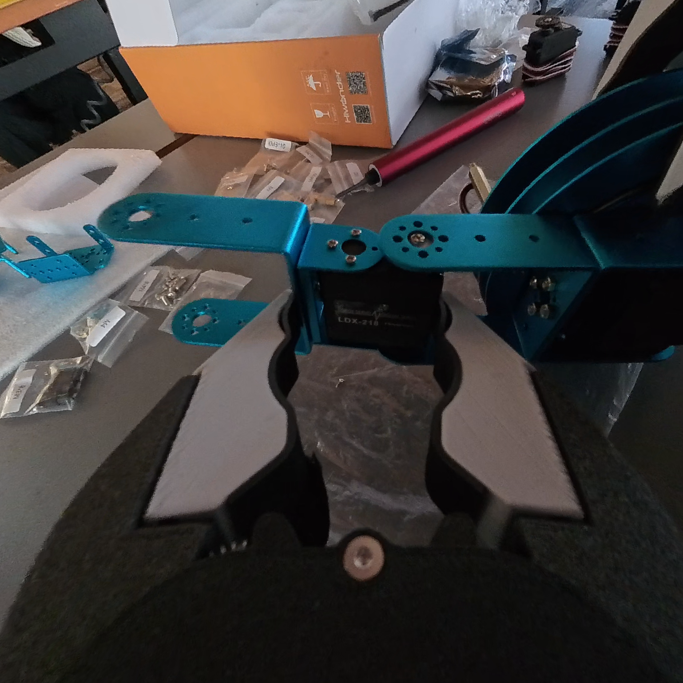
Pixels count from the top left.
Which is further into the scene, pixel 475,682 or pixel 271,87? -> pixel 271,87
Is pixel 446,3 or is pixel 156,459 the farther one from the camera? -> pixel 446,3
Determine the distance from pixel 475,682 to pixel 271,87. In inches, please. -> 15.6
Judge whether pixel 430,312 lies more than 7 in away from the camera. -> nope
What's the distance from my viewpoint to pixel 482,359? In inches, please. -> 3.7
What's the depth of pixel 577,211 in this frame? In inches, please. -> 4.3
